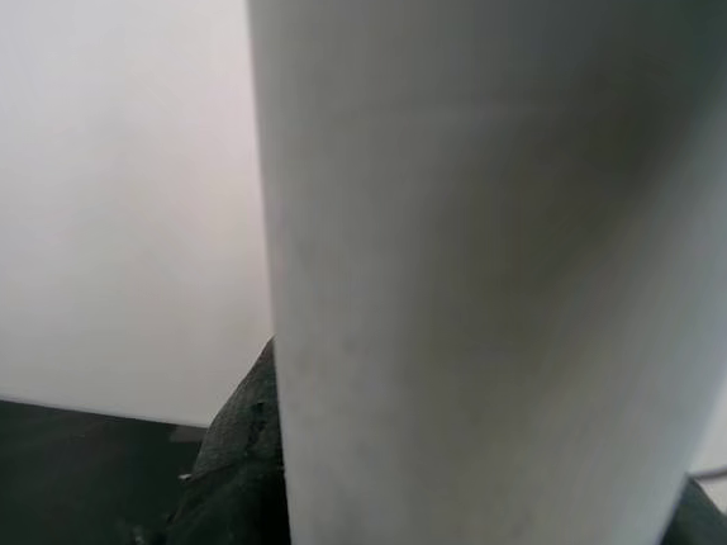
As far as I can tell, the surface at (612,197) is three inches from the camera.
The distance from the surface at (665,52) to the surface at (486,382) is two inches.
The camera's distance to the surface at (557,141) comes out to three inches.
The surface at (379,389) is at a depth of three inches.
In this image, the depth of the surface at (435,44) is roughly three inches.
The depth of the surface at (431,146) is three inches.
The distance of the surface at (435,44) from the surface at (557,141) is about one inch.
